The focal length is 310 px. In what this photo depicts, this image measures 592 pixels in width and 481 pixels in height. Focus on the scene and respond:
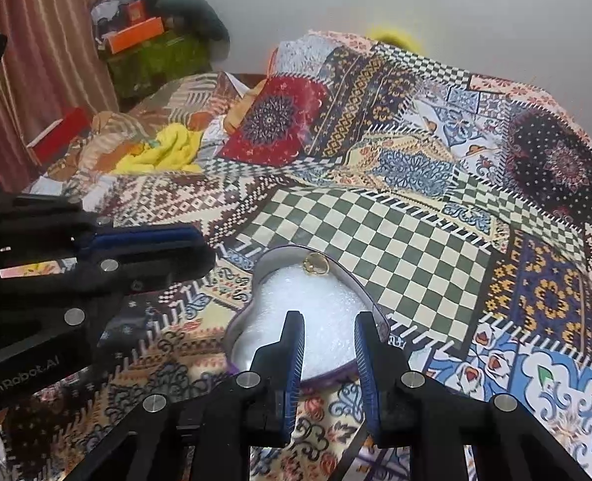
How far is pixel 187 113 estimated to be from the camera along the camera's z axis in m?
0.885

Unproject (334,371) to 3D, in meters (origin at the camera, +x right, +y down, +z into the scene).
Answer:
(0.021, 0.074, 0.161)

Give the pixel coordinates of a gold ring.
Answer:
(316,262)

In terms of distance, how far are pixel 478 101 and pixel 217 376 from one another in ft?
2.201

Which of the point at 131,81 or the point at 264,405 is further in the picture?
the point at 131,81

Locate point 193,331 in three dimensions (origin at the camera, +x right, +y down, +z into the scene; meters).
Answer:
(-0.077, 0.067, 0.210)

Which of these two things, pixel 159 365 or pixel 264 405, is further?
pixel 159 365

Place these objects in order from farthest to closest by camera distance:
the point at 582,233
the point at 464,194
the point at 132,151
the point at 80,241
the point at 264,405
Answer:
the point at 132,151 → the point at 582,233 → the point at 464,194 → the point at 80,241 → the point at 264,405

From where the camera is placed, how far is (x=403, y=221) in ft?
0.844

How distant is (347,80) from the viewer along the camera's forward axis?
20.42 inches

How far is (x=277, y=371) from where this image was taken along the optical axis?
0.280ft

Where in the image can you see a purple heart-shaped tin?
(382,324)

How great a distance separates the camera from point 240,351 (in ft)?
0.561

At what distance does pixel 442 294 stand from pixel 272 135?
431mm

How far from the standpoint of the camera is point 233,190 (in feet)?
1.005

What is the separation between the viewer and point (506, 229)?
24.8 centimetres

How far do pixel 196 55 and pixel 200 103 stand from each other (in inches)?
31.33

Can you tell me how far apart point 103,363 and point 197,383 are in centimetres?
9.3

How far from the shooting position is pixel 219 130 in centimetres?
64.2
